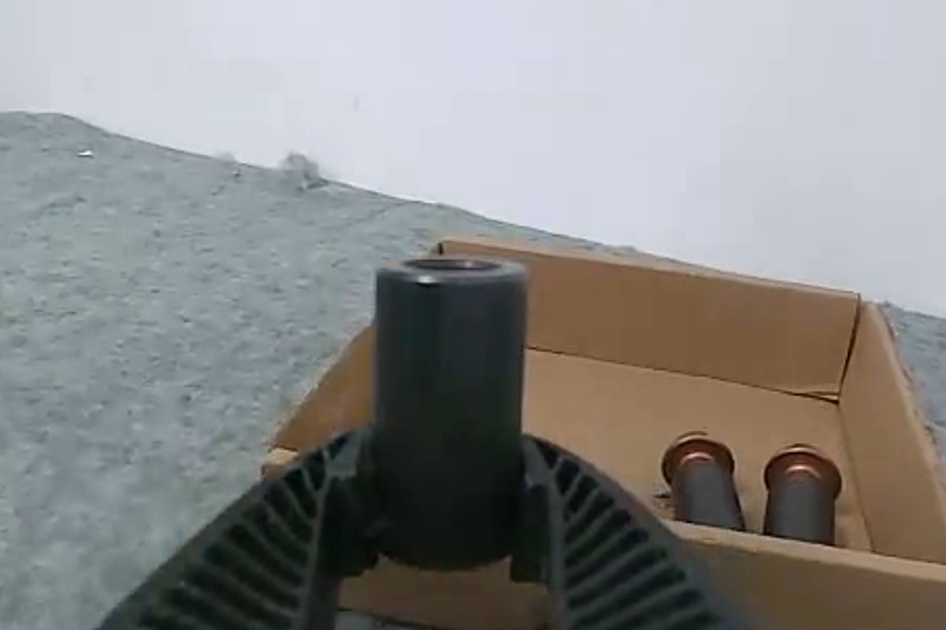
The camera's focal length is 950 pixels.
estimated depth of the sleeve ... 11 cm
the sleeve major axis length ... 4 cm
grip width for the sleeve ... 2 cm
